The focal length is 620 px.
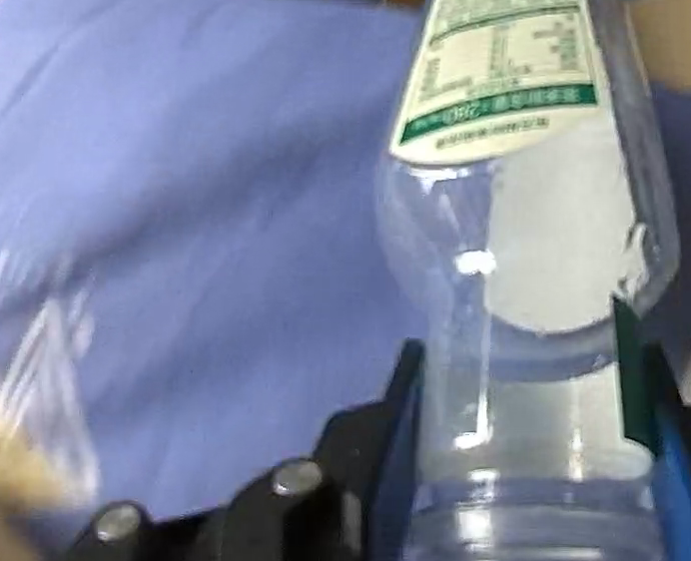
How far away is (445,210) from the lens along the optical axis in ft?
0.38

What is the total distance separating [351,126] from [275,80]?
1.71 inches

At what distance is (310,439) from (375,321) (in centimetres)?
3.9

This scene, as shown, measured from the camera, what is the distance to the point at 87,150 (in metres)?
0.24

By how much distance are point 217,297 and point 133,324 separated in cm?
3.1

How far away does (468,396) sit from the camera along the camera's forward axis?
0.10m

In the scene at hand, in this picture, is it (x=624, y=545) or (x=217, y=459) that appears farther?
(x=217, y=459)

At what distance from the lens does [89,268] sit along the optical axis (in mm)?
203

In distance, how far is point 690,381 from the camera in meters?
0.15

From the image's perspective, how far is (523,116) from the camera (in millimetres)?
114

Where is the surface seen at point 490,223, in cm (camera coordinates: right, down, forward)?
(2.6, -1.0, 10.9)

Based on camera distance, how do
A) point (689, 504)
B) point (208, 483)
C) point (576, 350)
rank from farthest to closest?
1. point (208, 483)
2. point (576, 350)
3. point (689, 504)

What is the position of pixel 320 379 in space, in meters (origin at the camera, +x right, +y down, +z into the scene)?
(-0.008, 0.028, 0.175)

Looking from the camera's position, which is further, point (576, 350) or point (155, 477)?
point (155, 477)

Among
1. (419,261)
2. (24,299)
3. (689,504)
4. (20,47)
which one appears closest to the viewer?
(689,504)

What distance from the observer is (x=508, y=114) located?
0.377 ft

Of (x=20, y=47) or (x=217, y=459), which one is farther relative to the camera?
(x=20, y=47)

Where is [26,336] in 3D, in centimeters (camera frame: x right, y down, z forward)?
(-11.5, 2.2, 19.6)

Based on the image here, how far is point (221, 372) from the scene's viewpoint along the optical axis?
0.593 feet

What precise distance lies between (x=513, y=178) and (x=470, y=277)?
20 mm

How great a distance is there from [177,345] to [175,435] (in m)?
0.03

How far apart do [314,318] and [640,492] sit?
0.378ft

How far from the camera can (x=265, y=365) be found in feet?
0.59
